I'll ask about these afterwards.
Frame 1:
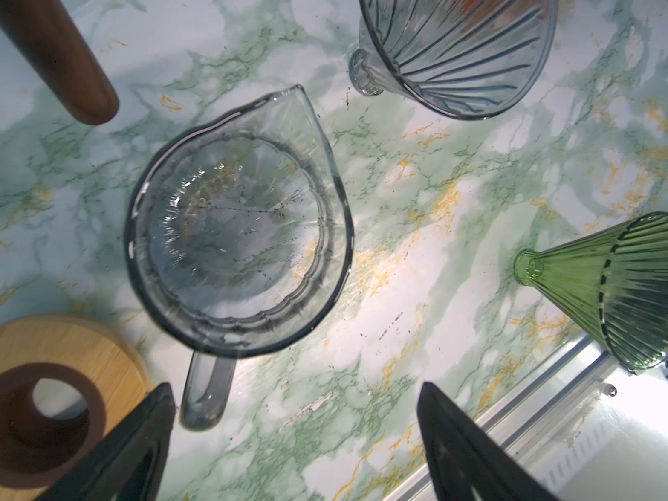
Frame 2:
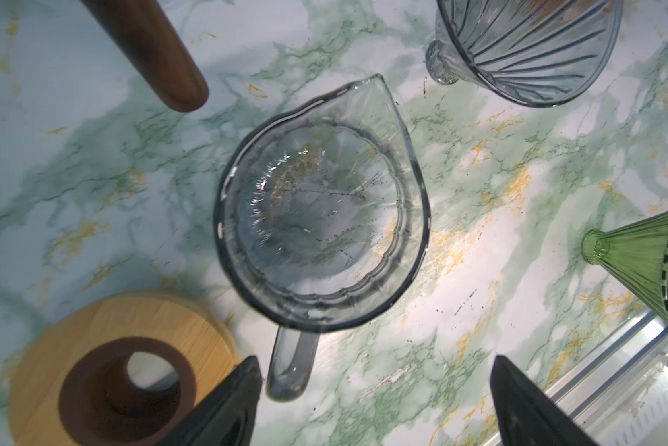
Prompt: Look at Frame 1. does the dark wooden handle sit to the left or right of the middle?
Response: left

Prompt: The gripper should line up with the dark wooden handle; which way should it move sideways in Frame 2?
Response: left

